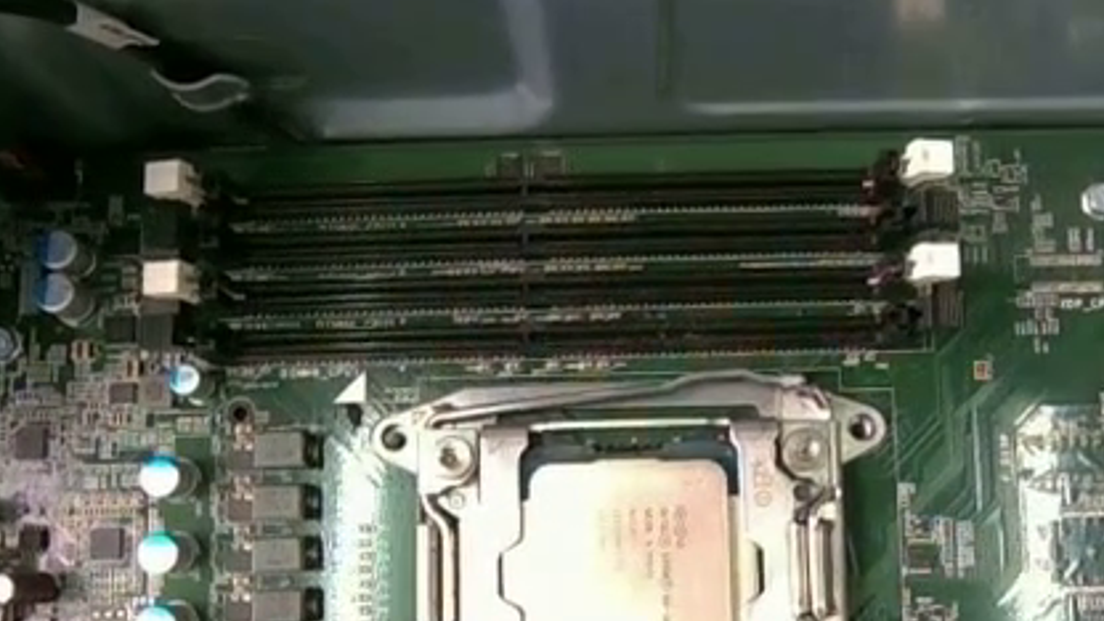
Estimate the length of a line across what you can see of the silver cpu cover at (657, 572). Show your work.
Real size ≈ 8.2 cm
Endpoints: (421, 584), (843, 564)
Size in the image = sqrt((843 - 421)^2 + (584 - 564)^2) = 422 px
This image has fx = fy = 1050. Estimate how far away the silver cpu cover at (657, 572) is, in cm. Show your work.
Distance from the camera = focal length * real size / size in the image = 1050 * 8.2 / 422 = 20.4 cm
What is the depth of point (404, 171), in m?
0.218
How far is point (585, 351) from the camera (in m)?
0.213
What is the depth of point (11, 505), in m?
0.211
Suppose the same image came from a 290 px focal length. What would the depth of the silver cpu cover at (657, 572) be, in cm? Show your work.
Distance from the camera = focal length * real size / size in the image = 290 * 8.2 / 422 = 5.6 cm
